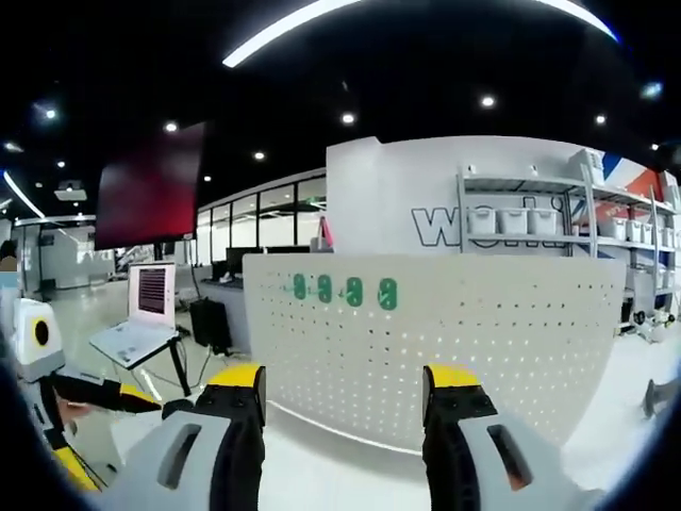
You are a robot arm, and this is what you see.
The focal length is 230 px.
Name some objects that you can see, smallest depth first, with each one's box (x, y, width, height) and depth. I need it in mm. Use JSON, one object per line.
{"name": "white pegboard", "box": [245, 254, 381, 197], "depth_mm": 347}
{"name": "white storage bin", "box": [497, 208, 31, 26], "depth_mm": 1613}
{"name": "white storage bin", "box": [468, 208, 28, 26], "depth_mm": 1772}
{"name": "large black monitor", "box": [227, 247, 36, 30], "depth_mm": 2703}

